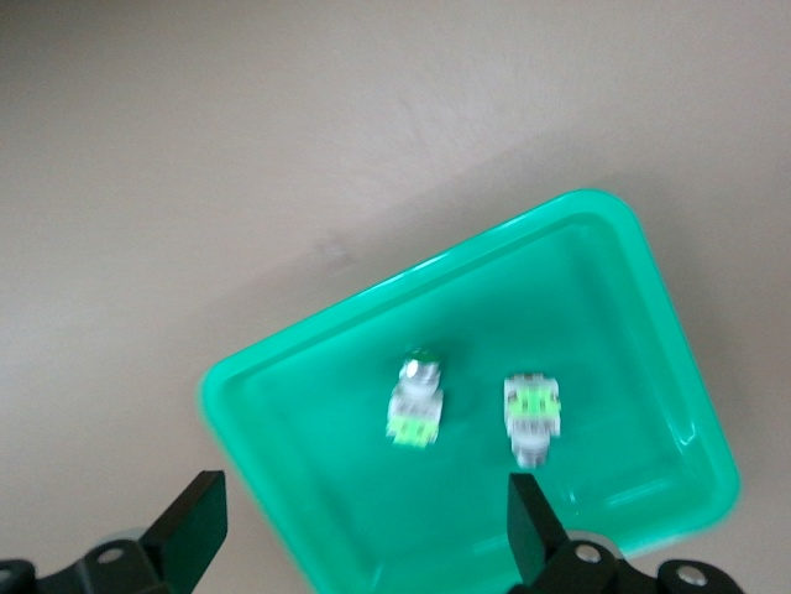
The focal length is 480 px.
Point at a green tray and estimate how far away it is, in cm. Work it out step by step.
Location: (593, 286)
Opposite edges: (265, 512), (686, 340)
Apparent span = √((686 − 265)² + (512 − 340)²) = 455 px
True span ≈ 32.6 cm
Distance = focal length × true span ÷ apparent span = 480 × 32.6 ÷ 455 = 34.4 cm
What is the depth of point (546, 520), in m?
0.12
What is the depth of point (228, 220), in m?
0.35
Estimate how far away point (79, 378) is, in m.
0.40
